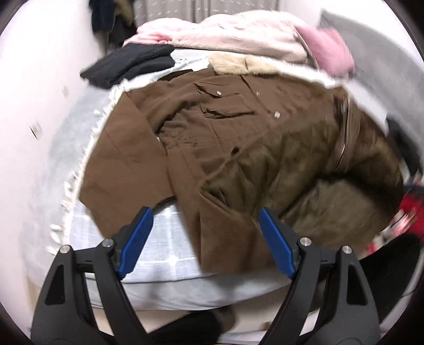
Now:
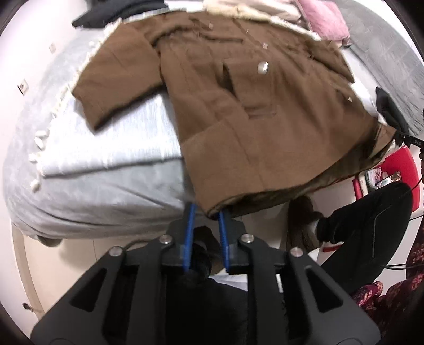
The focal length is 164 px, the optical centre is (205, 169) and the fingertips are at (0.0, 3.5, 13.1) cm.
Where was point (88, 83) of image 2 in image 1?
[93, 187]
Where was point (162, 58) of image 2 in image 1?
[169, 159]
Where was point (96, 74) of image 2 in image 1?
[101, 174]
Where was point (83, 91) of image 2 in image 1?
[89, 199]
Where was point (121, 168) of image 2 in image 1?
[138, 284]
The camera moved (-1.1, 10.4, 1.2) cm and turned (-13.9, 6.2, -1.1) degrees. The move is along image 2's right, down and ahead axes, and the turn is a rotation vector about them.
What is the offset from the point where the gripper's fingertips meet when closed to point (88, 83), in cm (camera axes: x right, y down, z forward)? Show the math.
In image 1: (93, 187)
Lens distortion: too large to triangulate
Estimated depth ≈ 17.0 cm
Right of the camera ≈ -17.5 cm
Down from the camera ≈ -12.8 cm
Offset = (right, down, depth) - fingertips = (-17.5, -12.8, 17.0) - (0.0, 3.5, 13.1) = (-17.5, -16.3, 3.9) cm
Between the fingers? no
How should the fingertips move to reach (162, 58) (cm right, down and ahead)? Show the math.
In image 1: (169, 159)
Lens distortion: too large to triangulate
Estimated depth ≈ 21.1 cm
Right of the camera ≈ -7.0 cm
Down from the camera ≈ -17.7 cm
Offset = (right, down, depth) - fingertips = (-7.0, -17.7, 21.1) - (0.0, 3.5, 13.1) = (-7.0, -21.2, 8.0) cm
Between the fingers? no
